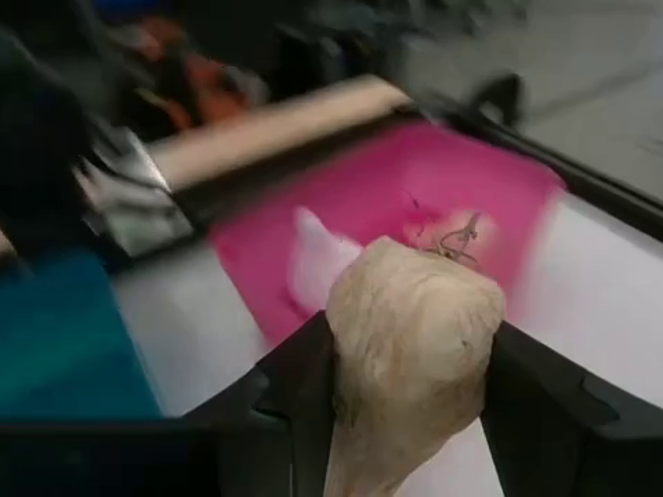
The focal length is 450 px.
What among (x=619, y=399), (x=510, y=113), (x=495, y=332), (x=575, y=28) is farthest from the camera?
(x=575, y=28)

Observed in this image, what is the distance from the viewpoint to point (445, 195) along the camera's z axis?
33.7 cm

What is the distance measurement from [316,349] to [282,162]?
354 millimetres

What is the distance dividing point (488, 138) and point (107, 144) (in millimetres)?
362

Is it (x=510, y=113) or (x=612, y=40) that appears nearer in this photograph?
(x=510, y=113)

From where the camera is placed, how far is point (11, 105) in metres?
0.255

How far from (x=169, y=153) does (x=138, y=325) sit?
0.225 metres

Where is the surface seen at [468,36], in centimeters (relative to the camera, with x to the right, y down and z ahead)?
(99.0, -152.3, 314.6)

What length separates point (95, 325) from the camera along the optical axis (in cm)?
27.4

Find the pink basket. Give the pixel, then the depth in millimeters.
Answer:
(392, 187), 342 millimeters

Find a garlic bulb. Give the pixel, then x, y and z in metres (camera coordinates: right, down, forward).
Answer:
[409,347], at (0.015, 0.018, 0.082)

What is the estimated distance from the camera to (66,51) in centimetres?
221.9

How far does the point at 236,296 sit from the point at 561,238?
23.6cm

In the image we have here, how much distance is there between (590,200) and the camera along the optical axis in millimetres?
340

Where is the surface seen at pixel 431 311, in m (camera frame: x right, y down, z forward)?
(0.019, 0.012, 0.083)

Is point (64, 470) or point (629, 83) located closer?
point (64, 470)

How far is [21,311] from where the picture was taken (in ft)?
0.829

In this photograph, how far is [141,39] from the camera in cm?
176.9

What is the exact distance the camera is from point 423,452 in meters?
0.091
